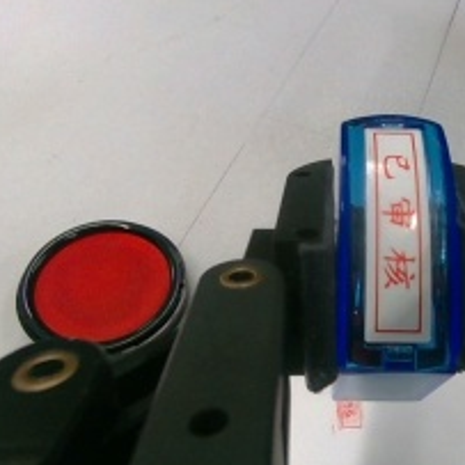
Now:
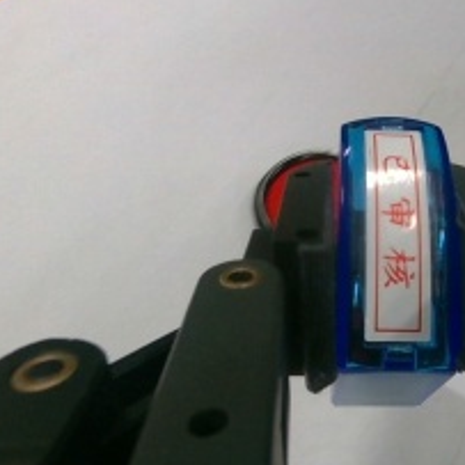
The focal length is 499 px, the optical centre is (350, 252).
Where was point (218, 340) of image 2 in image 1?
on the gripper
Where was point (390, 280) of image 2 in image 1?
moved
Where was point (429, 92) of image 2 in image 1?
[241, 139]
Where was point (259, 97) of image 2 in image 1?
[40, 157]
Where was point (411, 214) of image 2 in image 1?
moved
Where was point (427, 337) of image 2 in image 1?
moved
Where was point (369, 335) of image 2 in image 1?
moved
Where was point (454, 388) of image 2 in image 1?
out of view
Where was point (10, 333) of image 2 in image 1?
out of view
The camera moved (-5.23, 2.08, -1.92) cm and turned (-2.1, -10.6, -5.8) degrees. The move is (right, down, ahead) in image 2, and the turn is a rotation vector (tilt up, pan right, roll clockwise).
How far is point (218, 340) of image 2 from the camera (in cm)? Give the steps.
In image 1: it moves with the camera, so can't triangulate
Depth by eye ≈ 6.5 cm
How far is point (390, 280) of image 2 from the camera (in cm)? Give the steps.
In image 1: it moved, so can't triangulate
Depth by eye ≈ 9.4 cm
